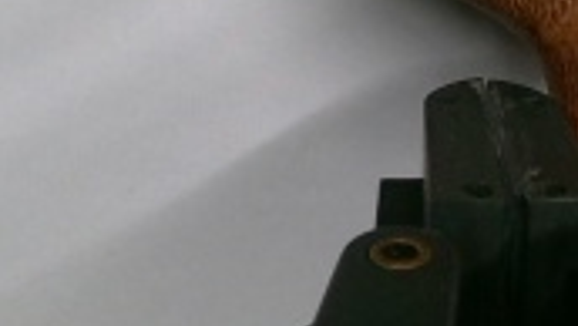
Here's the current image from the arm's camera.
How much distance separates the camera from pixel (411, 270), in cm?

7.1 centimeters

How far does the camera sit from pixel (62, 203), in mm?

126 millimeters

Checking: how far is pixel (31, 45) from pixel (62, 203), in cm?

2.7 centimeters

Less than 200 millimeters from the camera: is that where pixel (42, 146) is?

Yes

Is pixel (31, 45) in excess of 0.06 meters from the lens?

Yes

